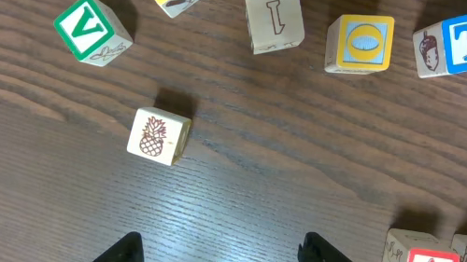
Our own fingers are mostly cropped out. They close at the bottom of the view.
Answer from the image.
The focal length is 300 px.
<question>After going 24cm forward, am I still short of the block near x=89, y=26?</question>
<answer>no</answer>
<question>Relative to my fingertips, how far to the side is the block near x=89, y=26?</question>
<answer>7.8cm left</answer>
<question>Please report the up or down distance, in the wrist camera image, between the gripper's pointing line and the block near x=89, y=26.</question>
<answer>5.5cm up</answer>
